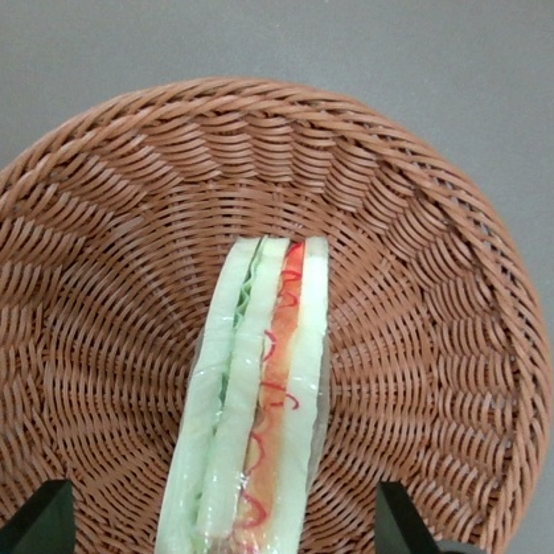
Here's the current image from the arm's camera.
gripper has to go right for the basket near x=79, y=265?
No
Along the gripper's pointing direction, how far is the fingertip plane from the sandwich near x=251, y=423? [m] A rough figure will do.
0.02
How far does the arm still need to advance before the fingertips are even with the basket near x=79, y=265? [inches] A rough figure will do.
5
